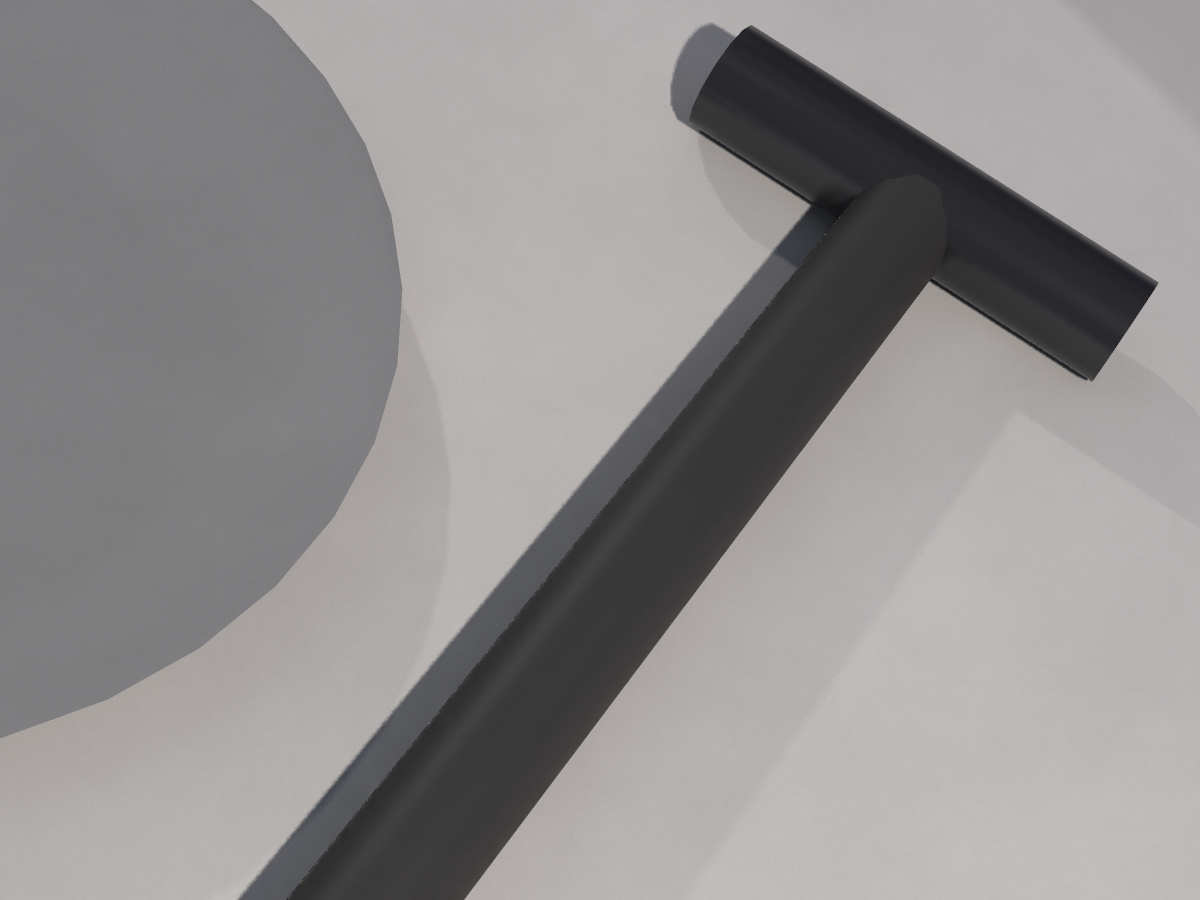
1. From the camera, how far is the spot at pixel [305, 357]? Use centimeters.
48.7
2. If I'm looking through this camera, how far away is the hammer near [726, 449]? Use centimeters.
48.5
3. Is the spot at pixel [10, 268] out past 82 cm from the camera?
Nope
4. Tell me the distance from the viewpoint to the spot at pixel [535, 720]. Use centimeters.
44.1
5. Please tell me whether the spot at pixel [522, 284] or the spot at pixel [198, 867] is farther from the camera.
spot at pixel [522, 284]
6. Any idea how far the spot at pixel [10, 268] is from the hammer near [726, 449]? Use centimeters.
15.1
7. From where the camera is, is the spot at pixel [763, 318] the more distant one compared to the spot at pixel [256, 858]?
Yep
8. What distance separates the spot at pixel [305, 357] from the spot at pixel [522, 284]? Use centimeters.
6.3
